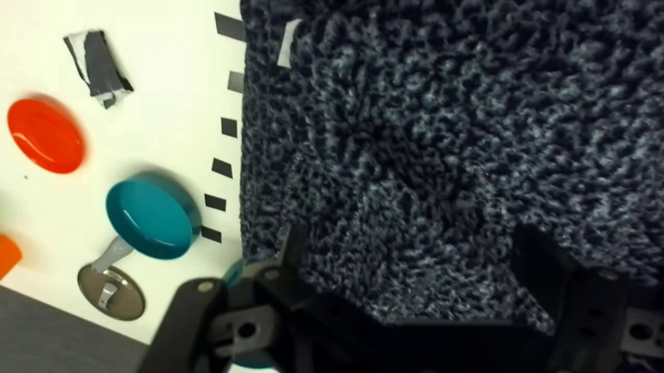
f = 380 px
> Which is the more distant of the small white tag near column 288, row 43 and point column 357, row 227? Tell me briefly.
I'd go with point column 357, row 227.
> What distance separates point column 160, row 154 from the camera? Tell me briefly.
437 millimetres, roughly.
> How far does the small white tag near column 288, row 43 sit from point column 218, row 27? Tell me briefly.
Around 159 millimetres.
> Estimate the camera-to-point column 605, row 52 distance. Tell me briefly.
Somewhere near 200 millimetres.
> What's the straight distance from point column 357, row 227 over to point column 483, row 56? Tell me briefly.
About 136 millimetres.
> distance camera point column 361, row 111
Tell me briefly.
Around 240 millimetres.
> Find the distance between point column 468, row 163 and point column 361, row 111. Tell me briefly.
Estimated: 77 millimetres.
